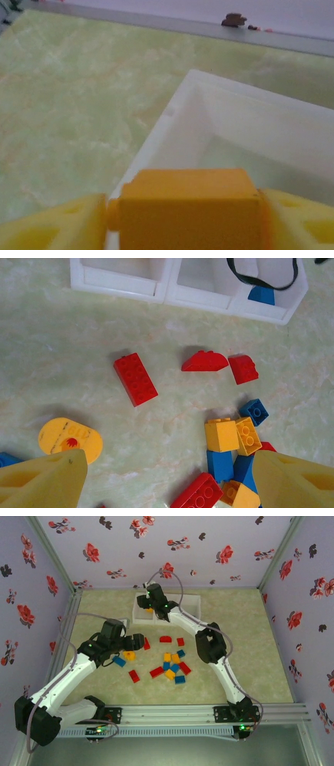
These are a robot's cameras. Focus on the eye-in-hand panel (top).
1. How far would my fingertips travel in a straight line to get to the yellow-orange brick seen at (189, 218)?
0.5 inches
